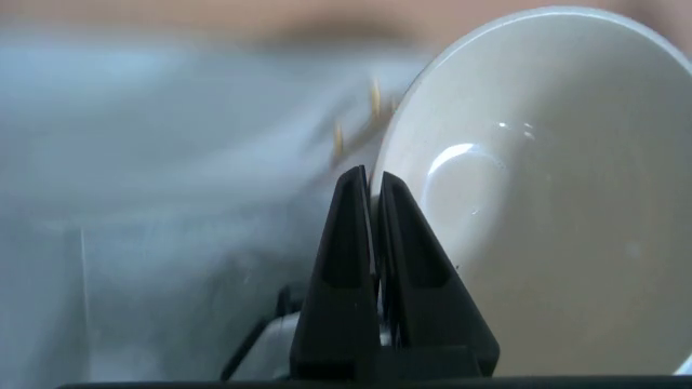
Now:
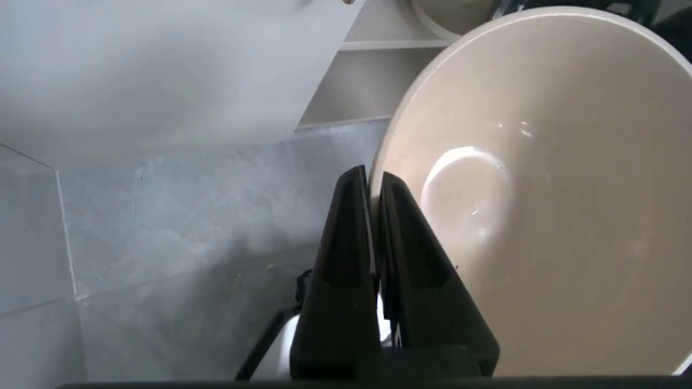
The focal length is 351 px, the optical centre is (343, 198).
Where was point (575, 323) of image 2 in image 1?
out of view
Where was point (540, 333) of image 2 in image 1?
out of view
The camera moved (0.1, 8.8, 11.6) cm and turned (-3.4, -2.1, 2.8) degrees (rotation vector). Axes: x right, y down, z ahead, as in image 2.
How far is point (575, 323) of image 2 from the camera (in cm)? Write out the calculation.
Same point in image 1: out of view, so can't triangulate
Estimated depth ≈ 15.0 cm
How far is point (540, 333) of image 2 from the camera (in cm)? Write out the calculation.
Same point in image 1: out of view, so can't triangulate
Estimated depth ≈ 15.2 cm
